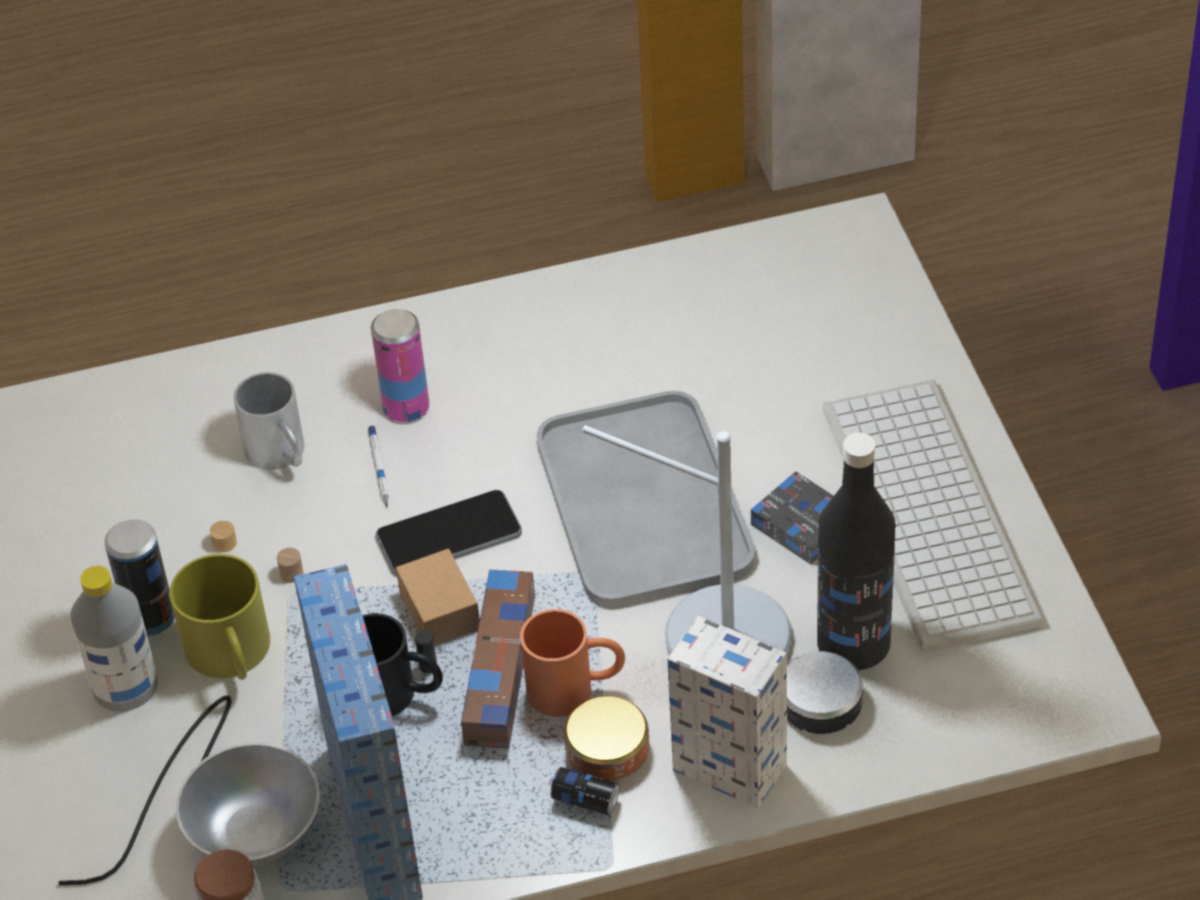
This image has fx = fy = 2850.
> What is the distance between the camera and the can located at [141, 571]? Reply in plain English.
The can located at [141, 571] lies at roughly 2.91 m from the camera.
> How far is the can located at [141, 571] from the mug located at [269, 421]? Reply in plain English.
The distance of the can located at [141, 571] from the mug located at [269, 421] is about 0.26 m.
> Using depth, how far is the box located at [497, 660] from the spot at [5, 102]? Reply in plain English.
The 3D distance between the box located at [497, 660] and the spot at [5, 102] comes to 2.05 m.
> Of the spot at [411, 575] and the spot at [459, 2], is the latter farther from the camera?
yes
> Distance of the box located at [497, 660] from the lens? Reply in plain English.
Measured from the camera, the box located at [497, 660] is 2.90 m away.
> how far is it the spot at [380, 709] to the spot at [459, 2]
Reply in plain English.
Taking depth into account, the spot at [380, 709] and the spot at [459, 2] are 2.36 m apart.
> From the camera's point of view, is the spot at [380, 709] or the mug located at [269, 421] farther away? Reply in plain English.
Of the mug located at [269, 421] and the spot at [380, 709], the one sitting further away is the mug located at [269, 421].
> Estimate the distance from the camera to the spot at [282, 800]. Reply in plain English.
The z-distance from the camera to the spot at [282, 800] is 2.83 m.
